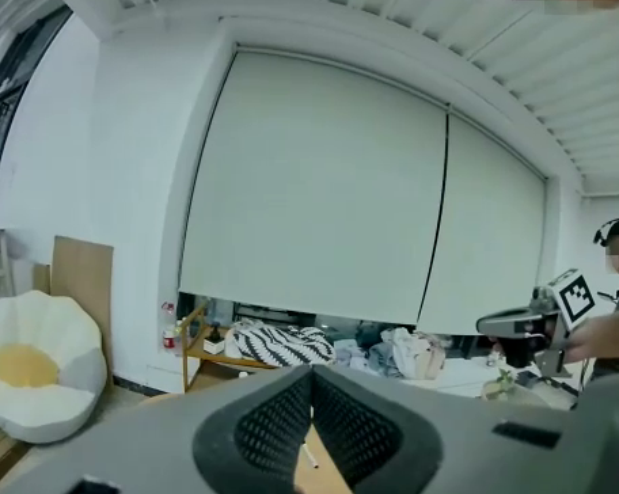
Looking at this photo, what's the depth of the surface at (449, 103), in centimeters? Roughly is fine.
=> 142
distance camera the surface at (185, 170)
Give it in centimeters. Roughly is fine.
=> 112
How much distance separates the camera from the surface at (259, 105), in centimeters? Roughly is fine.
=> 127
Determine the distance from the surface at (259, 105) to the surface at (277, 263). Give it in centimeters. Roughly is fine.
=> 111
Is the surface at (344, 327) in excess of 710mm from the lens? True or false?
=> True.
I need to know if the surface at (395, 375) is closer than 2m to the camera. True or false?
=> True.
